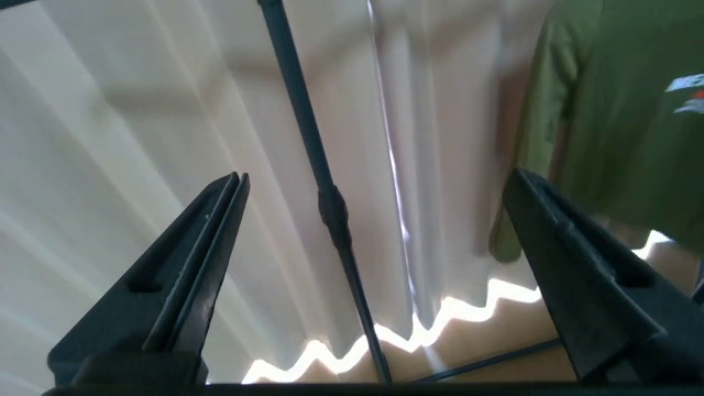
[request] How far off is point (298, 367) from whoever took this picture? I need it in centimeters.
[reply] 104.5
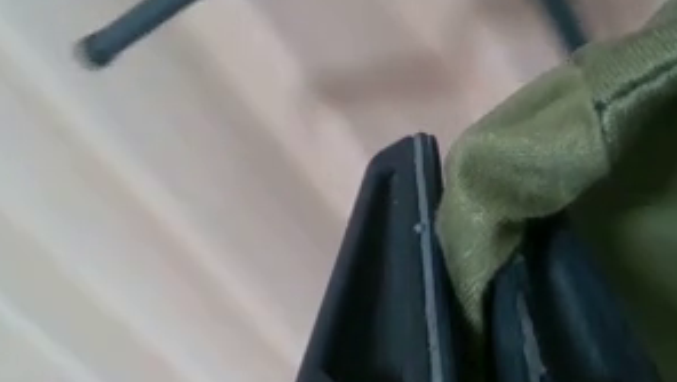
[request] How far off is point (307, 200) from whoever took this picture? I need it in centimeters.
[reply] 72.4
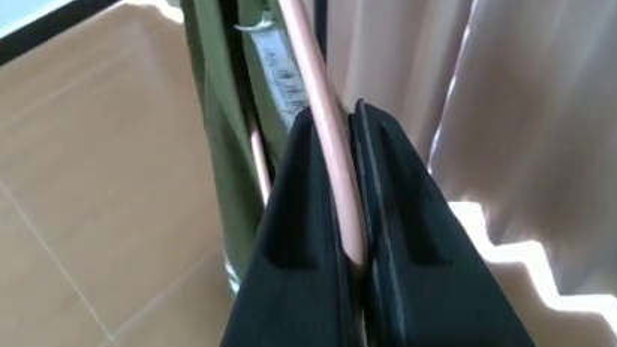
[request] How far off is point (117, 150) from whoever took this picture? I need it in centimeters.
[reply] 140.9
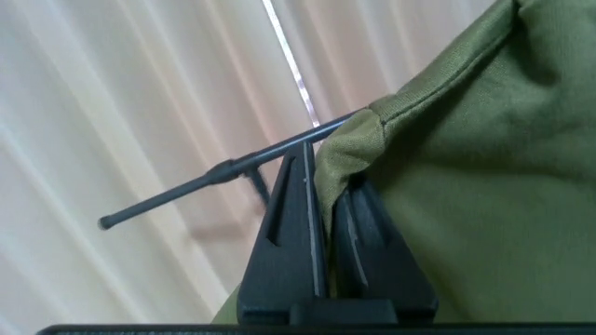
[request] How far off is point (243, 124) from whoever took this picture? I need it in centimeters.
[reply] 67.4
